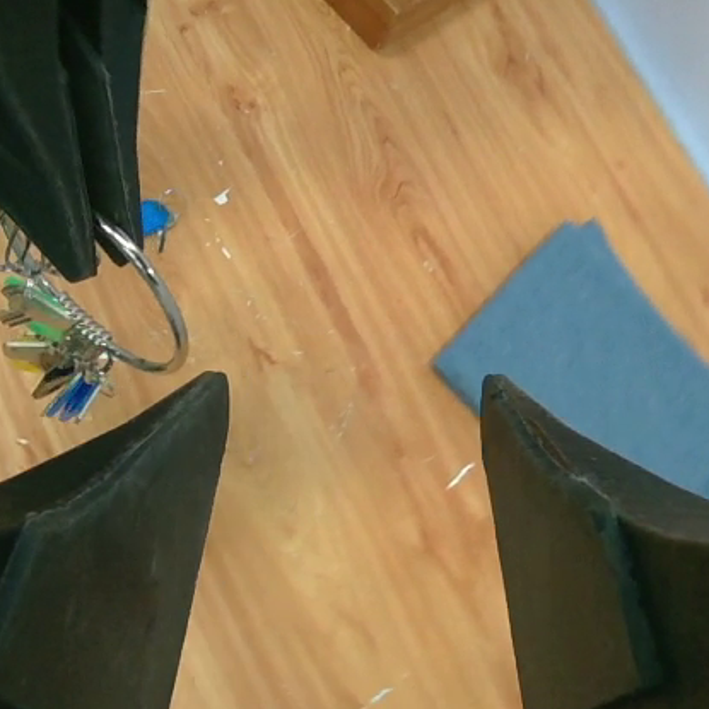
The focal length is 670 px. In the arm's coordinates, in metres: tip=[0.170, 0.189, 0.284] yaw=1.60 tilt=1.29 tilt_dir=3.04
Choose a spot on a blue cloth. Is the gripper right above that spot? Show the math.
Blue cloth: pixel (569, 328)
Spot straight below the gripper: (176, 507)
Offset right in the image ~ 0.280 m
Offset up in the image ~ 0.144 m
Image right, in the arm's axes = (cos(yaw), sin(yaw)) = (cos(1.60), sin(1.60)) = (-0.029, 1.000)
Image up, in the arm's axes = (-sin(yaw), cos(yaw)) = (-1.000, -0.029)
Move = offset right * image right + offset up * image up = 0.280 * (-0.029, 1.000) + 0.144 * (-1.000, -0.029) = (-0.152, 0.276) m
Goal = tip + move = (0.170, 0.189) + (-0.152, 0.276) = (0.018, 0.465) m
Distance to move = sqrt((-0.152)**2 + 0.276**2) = 0.315 m
Lined up (within 0.02 m)? 0.315 >= 0.02, so no
